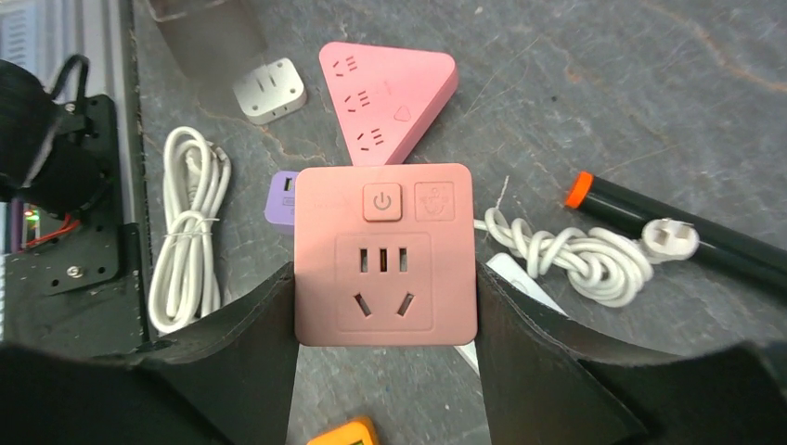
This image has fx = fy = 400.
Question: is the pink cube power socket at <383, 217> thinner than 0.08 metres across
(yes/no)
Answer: Yes

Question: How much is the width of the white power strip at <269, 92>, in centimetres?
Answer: 6.4 centimetres

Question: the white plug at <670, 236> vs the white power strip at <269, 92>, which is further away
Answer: The white power strip

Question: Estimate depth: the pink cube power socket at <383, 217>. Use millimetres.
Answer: 128 millimetres

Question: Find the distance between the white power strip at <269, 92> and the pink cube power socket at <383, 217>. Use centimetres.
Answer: 31.6 centimetres

